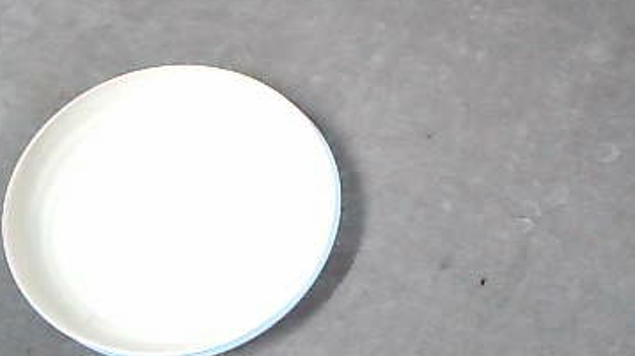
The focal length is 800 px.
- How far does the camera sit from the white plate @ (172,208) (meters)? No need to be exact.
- 0.51 meters
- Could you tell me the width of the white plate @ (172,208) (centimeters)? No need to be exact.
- 20 centimeters
